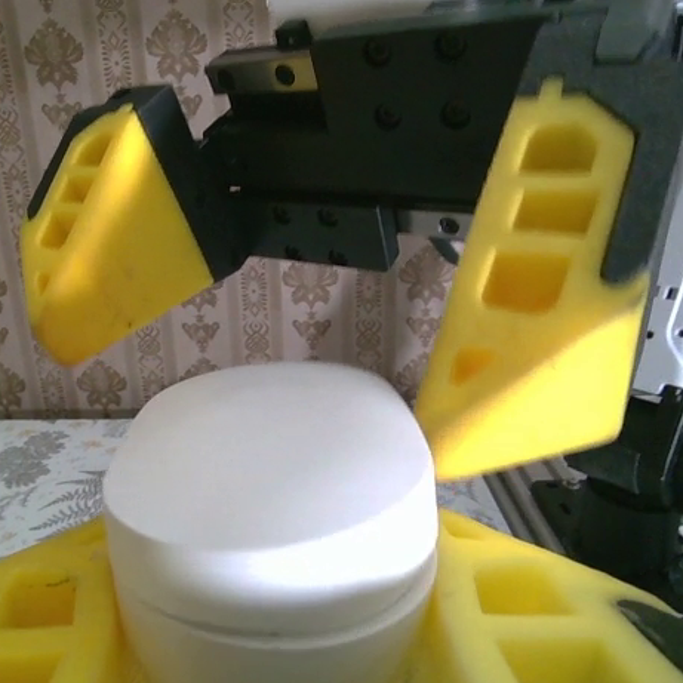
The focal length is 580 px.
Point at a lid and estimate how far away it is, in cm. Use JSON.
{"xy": [270, 492], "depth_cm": 5.8}
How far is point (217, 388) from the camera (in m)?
0.084
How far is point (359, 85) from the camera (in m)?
0.133
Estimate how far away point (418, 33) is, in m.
0.118
